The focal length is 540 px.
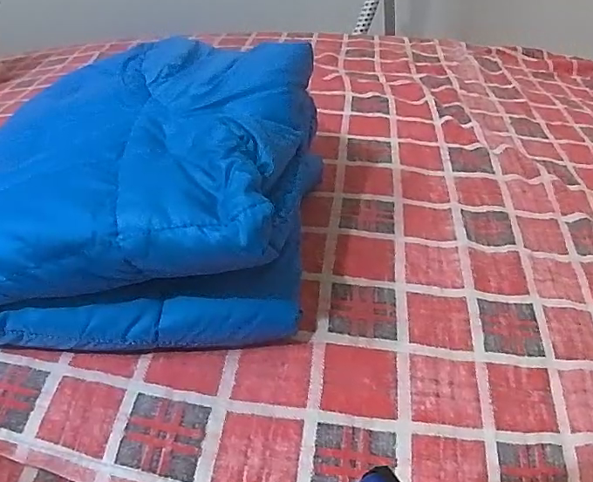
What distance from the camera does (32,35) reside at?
118.2cm

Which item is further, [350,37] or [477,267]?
[350,37]

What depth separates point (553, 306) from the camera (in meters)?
0.320

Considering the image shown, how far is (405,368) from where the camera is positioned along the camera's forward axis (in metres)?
0.283

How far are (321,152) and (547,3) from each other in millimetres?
925

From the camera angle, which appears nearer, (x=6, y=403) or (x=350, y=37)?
(x=6, y=403)

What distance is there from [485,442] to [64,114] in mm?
319

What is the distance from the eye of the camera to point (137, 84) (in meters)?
0.350

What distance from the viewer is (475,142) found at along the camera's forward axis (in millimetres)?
494

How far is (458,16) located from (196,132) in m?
1.018

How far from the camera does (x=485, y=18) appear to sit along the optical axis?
1080 mm

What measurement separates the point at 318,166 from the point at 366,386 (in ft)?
0.657

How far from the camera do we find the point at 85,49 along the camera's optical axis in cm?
80.4

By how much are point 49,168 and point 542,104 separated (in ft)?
1.859

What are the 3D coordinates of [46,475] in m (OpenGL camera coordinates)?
(-0.116, -0.112, -0.217)

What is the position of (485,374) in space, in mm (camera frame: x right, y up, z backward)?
(109, -69, -280)

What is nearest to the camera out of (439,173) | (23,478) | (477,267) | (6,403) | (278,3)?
(23,478)

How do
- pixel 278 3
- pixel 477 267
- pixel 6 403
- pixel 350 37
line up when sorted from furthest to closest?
pixel 278 3, pixel 350 37, pixel 477 267, pixel 6 403

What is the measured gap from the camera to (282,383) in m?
0.273

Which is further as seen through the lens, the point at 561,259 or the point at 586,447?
the point at 561,259

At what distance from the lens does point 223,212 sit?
24.5 centimetres

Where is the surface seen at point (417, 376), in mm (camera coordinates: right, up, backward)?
(68, -70, -279)

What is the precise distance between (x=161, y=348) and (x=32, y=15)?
1212 millimetres
